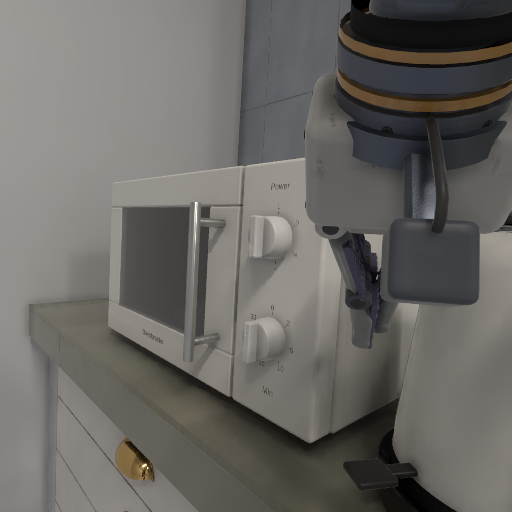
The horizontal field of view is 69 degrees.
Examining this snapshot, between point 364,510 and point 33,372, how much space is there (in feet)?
2.816

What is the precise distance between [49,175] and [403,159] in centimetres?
91.8

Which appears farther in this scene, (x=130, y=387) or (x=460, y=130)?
(x=130, y=387)

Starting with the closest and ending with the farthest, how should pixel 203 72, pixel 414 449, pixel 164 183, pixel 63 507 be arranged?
pixel 414 449, pixel 164 183, pixel 63 507, pixel 203 72

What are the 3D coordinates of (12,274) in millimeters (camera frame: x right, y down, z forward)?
(-542, 41, 832)

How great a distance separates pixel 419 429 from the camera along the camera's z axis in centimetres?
26.3

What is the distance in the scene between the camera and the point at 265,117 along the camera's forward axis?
113.8 cm

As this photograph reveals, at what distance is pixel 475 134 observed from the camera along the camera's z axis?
0.122 meters

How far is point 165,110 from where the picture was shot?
104.6cm

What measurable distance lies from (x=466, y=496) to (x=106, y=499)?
62.5 centimetres

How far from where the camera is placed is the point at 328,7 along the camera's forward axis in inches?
38.05

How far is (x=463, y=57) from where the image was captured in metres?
0.107

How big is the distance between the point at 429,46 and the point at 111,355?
567 millimetres

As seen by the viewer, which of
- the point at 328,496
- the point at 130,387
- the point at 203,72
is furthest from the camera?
the point at 203,72

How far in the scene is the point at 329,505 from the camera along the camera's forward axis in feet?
0.910

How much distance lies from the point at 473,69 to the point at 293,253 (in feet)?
0.789

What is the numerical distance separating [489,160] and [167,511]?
54.9cm

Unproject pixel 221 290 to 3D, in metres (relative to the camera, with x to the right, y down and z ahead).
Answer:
(-0.039, 0.039, 0.420)

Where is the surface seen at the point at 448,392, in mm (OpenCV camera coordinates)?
(126, 90, 245)

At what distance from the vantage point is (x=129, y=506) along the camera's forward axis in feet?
1.881

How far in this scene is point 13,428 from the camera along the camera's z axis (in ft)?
2.824

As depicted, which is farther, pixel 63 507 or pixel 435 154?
pixel 63 507
